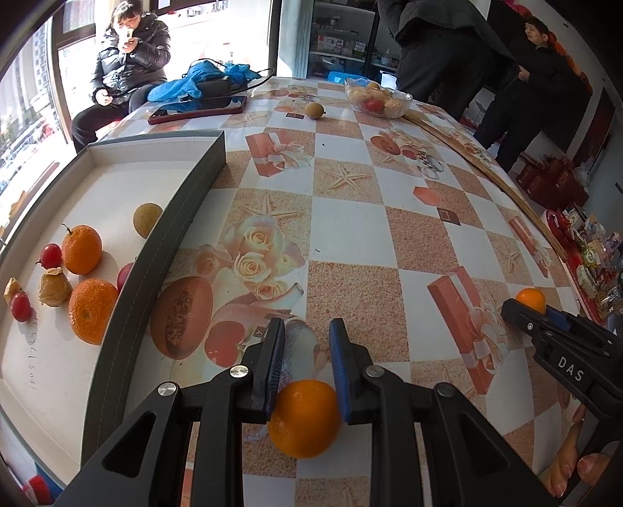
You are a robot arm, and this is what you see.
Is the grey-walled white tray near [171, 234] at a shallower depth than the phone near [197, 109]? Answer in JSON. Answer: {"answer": true}
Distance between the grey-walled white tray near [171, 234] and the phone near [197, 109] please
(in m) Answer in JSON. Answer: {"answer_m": 0.285}
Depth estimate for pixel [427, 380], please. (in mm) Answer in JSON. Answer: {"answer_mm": 119}
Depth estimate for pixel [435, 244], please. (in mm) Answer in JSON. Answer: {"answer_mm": 183}
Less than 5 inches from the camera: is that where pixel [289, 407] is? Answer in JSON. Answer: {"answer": true}
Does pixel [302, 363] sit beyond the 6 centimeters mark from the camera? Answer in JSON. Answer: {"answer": true}
